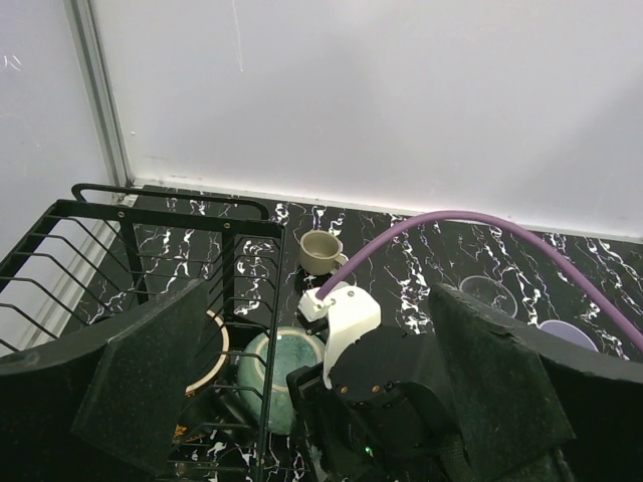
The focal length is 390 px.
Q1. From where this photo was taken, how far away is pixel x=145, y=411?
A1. approx. 0.100m

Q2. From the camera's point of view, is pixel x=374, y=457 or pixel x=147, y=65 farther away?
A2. pixel x=147, y=65

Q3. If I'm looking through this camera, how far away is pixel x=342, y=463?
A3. approx. 0.307m

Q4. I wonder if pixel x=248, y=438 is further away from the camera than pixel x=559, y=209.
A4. nope

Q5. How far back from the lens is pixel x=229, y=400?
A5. approx. 0.398m

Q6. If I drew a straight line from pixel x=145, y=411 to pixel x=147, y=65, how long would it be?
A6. approx. 0.686m

